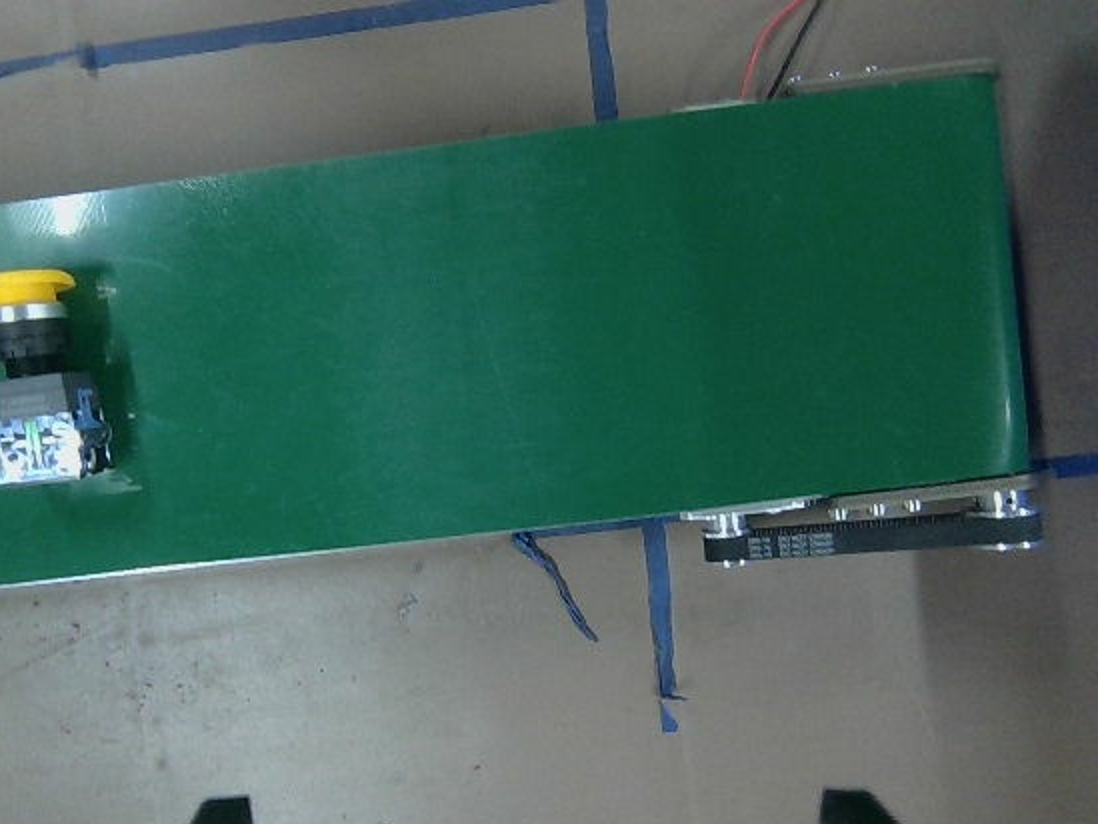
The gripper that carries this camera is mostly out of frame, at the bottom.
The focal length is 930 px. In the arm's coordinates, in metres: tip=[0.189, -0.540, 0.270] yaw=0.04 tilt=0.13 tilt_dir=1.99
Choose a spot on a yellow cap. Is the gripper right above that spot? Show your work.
Yellow cap: at (11, 289)
Where the gripper would land: (519, 609)
Error right in the picture ≈ -0.189 m
Error up in the picture ≈ 0.137 m
Picture right, in the arm's axes = (cos(yaw), sin(yaw)) = (cos(0.04), sin(0.04)) = (0.999, 0.040)
Picture up, in the arm's axes = (-sin(yaw), cos(yaw)) = (-0.040, 0.999)
Move = error right · picture right + error up · picture up = -0.189 · (0.999, 0.040) + 0.137 · (-0.040, 0.999) = (-0.194, 0.129) m
Goal = tip + move = (0.189, -0.540) + (-0.194, 0.129) = (-0.005, -0.411) m
Length of the move = √((-0.194)² + 0.129²) = 0.233 m
Lined up (within 0.02 m)? 0.233 ≥ 0.02, so no
